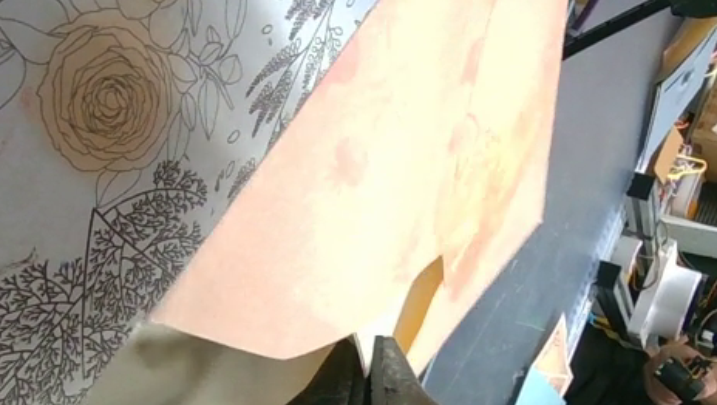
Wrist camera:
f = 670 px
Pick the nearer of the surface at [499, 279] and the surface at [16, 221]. the surface at [16, 221]
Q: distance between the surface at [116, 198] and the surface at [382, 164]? 3.7 inches
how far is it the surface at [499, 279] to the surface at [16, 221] 13.8 inches
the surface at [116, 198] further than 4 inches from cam yes
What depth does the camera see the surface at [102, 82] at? 6.7 inches
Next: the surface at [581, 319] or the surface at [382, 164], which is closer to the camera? the surface at [382, 164]
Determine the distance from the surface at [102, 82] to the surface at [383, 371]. 4.1 inches
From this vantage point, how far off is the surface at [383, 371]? 4.5 inches
